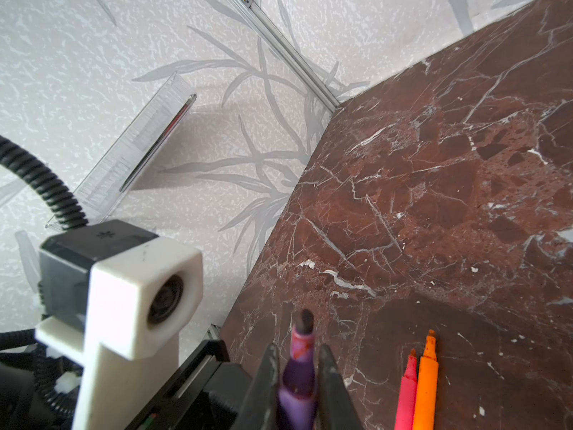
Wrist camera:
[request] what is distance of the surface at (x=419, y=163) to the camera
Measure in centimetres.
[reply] 37.0 cm
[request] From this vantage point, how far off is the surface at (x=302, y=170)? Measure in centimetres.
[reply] 77.5 cm
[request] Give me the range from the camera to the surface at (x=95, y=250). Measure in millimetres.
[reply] 85 mm
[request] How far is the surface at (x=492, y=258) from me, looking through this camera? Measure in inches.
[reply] 9.1 in
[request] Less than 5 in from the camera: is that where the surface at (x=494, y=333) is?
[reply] No
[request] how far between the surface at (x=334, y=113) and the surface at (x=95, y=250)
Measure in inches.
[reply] 29.9 in
